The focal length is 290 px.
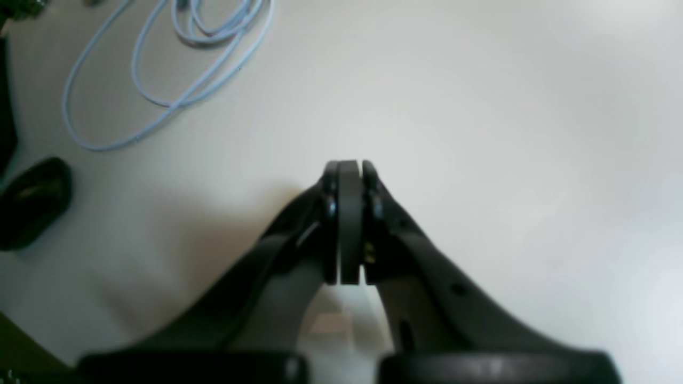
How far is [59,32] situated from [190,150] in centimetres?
36.6

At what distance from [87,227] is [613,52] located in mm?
403

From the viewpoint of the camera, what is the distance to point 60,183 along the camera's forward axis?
10.43 inches

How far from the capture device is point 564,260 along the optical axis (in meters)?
0.131

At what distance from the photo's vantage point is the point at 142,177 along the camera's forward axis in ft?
0.825

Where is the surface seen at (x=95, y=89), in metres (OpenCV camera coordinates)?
(-0.278, -0.117, 0.316)

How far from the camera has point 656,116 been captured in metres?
0.133

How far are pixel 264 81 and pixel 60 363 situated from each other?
0.916 feet

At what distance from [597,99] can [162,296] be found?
0.959 feet

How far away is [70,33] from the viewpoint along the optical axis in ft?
1.244

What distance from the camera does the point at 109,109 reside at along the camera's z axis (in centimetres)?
29.7

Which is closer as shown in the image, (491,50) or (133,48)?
(491,50)

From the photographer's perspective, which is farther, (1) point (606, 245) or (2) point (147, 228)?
(2) point (147, 228)

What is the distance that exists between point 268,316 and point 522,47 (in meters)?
0.189

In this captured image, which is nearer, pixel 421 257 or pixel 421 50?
pixel 421 257

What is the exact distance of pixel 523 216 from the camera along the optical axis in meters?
0.141

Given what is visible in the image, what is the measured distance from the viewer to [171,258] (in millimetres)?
215

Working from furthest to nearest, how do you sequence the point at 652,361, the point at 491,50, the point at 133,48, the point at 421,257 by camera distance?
the point at 133,48, the point at 491,50, the point at 652,361, the point at 421,257

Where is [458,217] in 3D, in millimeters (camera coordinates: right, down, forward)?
(58, 12, 151)

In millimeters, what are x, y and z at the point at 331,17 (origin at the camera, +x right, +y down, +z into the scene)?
(-12, -136, 221)

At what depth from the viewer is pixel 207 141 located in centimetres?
23.4

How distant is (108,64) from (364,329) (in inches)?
15.41

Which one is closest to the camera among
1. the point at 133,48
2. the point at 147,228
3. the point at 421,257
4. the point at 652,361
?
the point at 421,257
